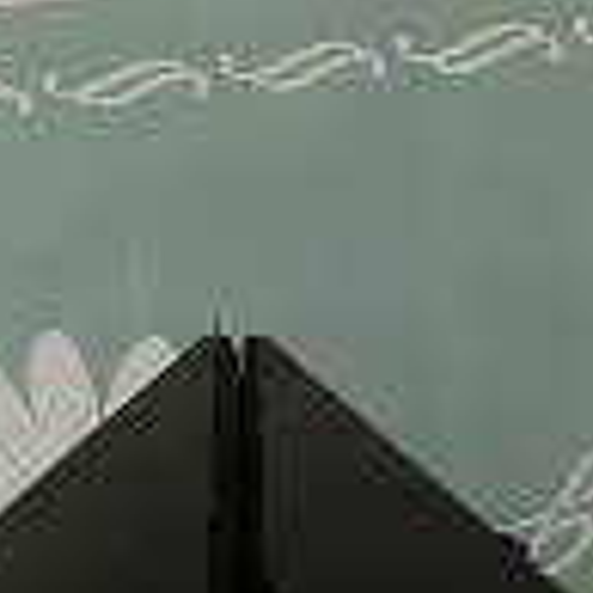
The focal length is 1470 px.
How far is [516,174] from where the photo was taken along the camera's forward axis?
30.5 centimetres

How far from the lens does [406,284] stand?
0.316 metres

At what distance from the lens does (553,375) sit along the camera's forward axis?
32.8cm

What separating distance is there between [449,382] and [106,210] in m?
0.085

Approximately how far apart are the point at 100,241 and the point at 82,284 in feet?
0.036

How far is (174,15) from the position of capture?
285 mm

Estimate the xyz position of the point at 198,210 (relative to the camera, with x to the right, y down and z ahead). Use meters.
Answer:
(-0.020, -0.018, 0.306)

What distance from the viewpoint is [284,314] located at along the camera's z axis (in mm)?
318

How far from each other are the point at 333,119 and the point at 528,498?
0.104m

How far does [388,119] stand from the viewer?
298 mm

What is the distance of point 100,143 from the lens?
11.71 inches

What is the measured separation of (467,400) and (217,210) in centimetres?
7.2

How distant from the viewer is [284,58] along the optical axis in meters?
0.291

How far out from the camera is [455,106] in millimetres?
298

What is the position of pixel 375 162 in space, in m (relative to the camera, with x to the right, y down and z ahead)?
(0.016, -0.028, 0.302)

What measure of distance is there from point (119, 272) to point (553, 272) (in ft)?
0.303

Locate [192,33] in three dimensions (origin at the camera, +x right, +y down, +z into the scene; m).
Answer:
(-0.021, -0.052, 0.287)

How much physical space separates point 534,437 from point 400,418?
0.031 m
